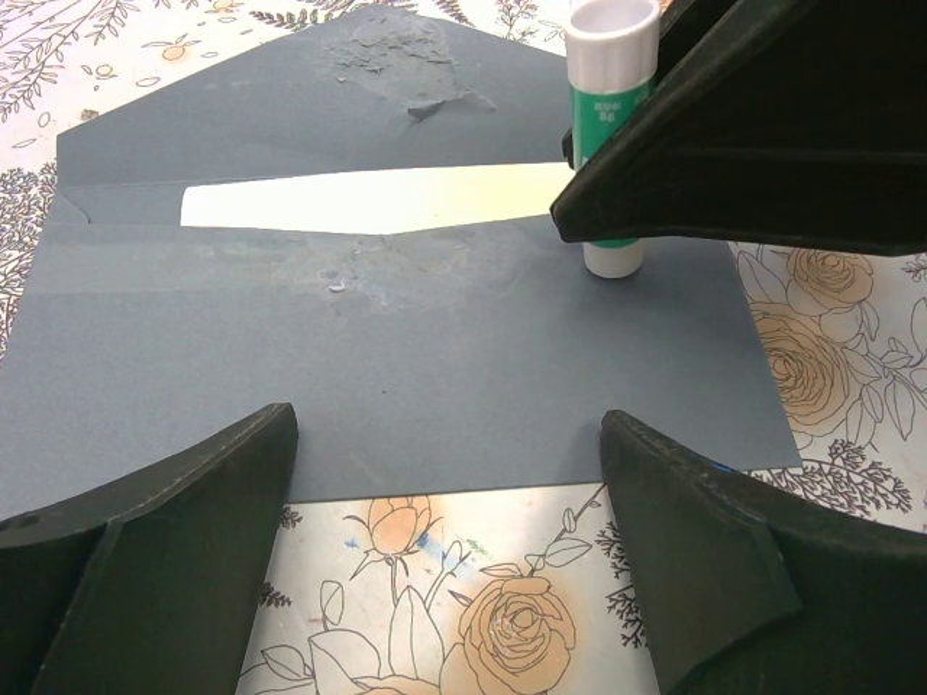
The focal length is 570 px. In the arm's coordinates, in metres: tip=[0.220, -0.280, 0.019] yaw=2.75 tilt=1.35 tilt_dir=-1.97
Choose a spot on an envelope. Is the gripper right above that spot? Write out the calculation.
Envelope: at (455, 358)
Spot straight below the gripper: (446, 427)
Error right in the image ≈ 0.002 m
Error up in the image ≈ 0.021 m
Image right, in the arm's axes = (cos(yaw), sin(yaw)) = (cos(2.75), sin(2.75)) = (-0.924, 0.382)
Image up, in the arm's axes = (-sin(yaw), cos(yaw)) = (-0.382, -0.924)
Move = error right × image right + error up × image up = 0.002 × (-0.924, 0.382) + 0.021 × (-0.382, -0.924) = (-0.010, -0.019) m
Target = tip + move = (0.220, -0.280) + (-0.010, -0.019) = (0.210, -0.299) m
Distance to move = √((-0.010)² + (-0.019)²) = 0.021 m
Lined up (within 0.02 m)? 0.021 ≥ 0.02, so no
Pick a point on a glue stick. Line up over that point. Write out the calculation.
Glue stick: at (613, 35)
Spot straight below the gripper: (446, 427)
Error right in the image ≈ 0.031 m
Error up in the image ≈ 0.057 m
Image right, in the arm's axes = (cos(yaw), sin(yaw)) = (cos(2.75), sin(2.75)) = (-0.924, 0.382)
Image up, in the arm's axes = (-sin(yaw), cos(yaw)) = (-0.382, -0.924)
Move = error right × image right + error up × image up = 0.031 × (-0.924, 0.382) + 0.057 × (-0.382, -0.924) = (-0.050, -0.041) m
Target = tip + move = (0.220, -0.280) + (-0.050, -0.041) = (0.170, -0.321) m
Distance to move = √((-0.050)² + (-0.041)²) = 0.065 m
Already lined up (within 0.02 m)? 0.065 ≥ 0.02, so no
